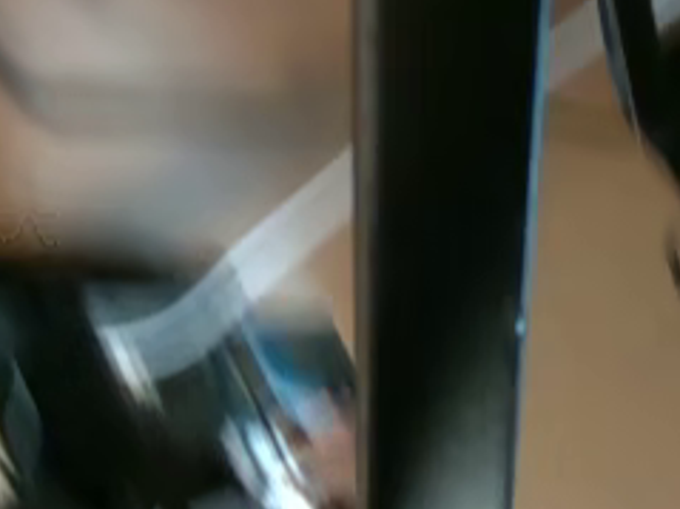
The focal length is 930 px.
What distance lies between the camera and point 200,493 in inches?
18.38

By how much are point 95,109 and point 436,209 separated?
361 millimetres

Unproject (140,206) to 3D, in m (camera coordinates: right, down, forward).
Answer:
(-0.105, -0.026, 0.509)

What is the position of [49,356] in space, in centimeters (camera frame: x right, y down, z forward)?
(-14.3, 5.1, 47.5)

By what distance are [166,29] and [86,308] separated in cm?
20.4

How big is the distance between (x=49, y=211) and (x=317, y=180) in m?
0.190

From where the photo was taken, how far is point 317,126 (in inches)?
20.67

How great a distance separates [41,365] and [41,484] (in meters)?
0.058

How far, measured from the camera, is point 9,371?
461 millimetres

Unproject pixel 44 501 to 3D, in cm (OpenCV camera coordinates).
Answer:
(-13.7, 11.6, 44.6)

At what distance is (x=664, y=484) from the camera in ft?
2.871

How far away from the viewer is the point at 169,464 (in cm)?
46.8

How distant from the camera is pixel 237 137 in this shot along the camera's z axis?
486 millimetres

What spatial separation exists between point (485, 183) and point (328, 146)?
0.512 metres

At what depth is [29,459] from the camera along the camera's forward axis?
0.457 meters

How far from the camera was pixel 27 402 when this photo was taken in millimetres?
462

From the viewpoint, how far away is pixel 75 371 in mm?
481
